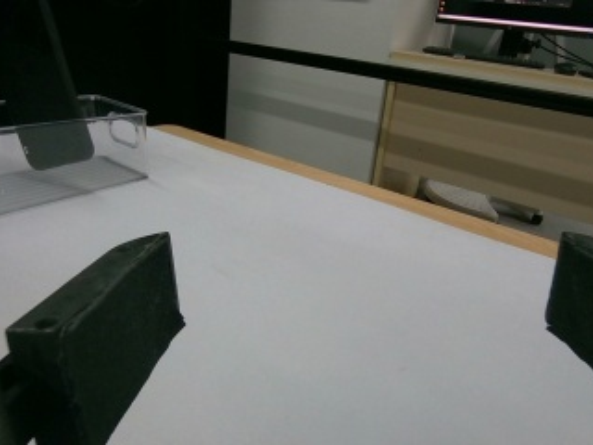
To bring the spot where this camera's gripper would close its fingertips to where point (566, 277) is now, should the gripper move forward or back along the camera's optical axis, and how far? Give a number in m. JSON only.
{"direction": "back", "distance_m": 0.024}

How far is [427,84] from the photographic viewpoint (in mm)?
1065

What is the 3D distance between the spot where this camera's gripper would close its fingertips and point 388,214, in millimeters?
329

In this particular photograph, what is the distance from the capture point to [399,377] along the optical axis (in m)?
0.225

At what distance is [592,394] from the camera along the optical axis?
0.220 metres

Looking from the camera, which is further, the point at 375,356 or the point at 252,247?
the point at 252,247

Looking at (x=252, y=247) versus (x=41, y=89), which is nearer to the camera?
(x=252, y=247)

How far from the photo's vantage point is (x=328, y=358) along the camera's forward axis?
0.236 metres

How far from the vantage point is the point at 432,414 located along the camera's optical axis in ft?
0.669

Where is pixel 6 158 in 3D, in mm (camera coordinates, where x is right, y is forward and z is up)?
(-241, 353, 53)

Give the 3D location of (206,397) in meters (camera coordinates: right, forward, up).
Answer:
(-0.045, 0.206, -0.088)

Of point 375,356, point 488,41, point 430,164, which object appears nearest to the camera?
point 375,356

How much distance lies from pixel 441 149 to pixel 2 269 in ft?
4.544

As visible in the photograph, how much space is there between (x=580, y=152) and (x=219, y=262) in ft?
4.234

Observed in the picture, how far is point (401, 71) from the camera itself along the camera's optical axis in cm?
108.8

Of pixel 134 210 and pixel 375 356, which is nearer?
pixel 375 356

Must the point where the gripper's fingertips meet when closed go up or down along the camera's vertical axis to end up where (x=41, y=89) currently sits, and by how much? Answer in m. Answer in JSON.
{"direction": "up", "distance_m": 0.133}

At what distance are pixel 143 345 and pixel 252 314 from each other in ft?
0.629

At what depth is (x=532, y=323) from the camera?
27.5 centimetres

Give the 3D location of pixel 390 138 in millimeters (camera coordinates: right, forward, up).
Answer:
(364, 1534, 326)

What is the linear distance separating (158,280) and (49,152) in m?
0.358

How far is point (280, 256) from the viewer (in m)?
0.335

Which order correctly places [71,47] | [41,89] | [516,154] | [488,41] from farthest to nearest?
[488,41]
[516,154]
[71,47]
[41,89]

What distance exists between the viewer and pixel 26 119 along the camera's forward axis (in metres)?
0.416

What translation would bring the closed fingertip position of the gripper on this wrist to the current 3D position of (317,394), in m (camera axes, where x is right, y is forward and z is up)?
(-0.006, 0.100, -0.084)

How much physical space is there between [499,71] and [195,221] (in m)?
1.201

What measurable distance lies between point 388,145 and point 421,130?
14.5cm
